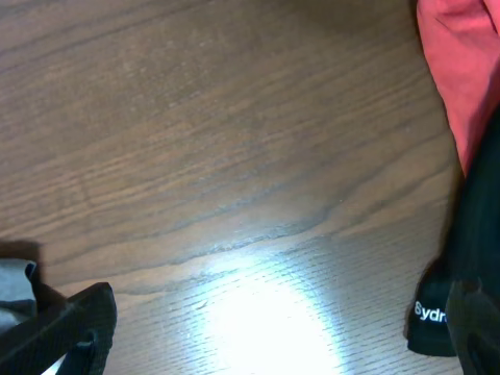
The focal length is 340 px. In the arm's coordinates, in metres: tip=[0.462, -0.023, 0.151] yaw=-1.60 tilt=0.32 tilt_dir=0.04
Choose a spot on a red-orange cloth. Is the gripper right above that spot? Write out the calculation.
Red-orange cloth: at (481, 34)
Going straight down, the gripper lands at: (284, 210)
Offset right in the image ~ 0.129 m
Offset up in the image ~ 0.122 m
Image right, in the arm's axes = (cos(yaw), sin(yaw)) = (cos(-1.60), sin(-1.60)) = (-0.029, -1.000)
Image up, in the arm's axes = (-sin(yaw), cos(yaw)) = (1.000, -0.029)
Move = offset right * image right + offset up * image up = 0.129 * (-0.029, -1.000) + 0.122 * (1.000, -0.029) = (0.118, -0.133) m
Goal = tip + move = (0.462, -0.023) + (0.118, -0.133) = (0.580, -0.156) m
Length of the move = sqrt(0.118**2 + (-0.133)**2) = 0.178 m
Lined up (within 0.02 m)? 0.178 >= 0.02, so no
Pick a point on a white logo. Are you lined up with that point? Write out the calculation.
White logo: at (434, 314)
Going straight down, the gripper lands at: (284, 210)
Offset right in the image ~ 0.112 m
Offset up in the image ~ -0.076 m
Image right, in the arm's axes = (cos(yaw), sin(yaw)) = (cos(-1.60), sin(-1.60)) = (-0.029, -1.000)
Image up, in the arm's axes = (-sin(yaw), cos(yaw)) = (1.000, -0.029)
Move = offset right * image right + offset up * image up = 0.112 * (-0.029, -1.000) + (-0.076) * (1.000, -0.029) = (-0.079, -0.110) m
Goal = tip + move = (0.462, -0.023) + (-0.079, -0.110) = (0.383, -0.133) m
Length of the move = sqrt((-0.079)**2 + (-0.110)**2) = 0.135 m
Lined up (within 0.02 m)? 0.135 >= 0.02, so no
